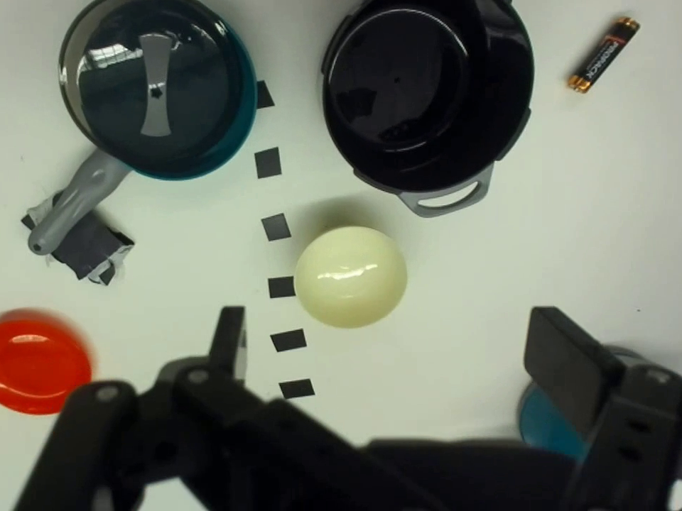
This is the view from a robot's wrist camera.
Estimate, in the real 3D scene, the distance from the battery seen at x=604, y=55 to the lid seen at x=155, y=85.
11.4 inches
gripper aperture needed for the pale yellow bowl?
3.3 inches
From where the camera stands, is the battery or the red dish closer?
the battery
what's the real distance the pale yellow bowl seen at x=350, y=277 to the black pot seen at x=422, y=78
5.8 inches
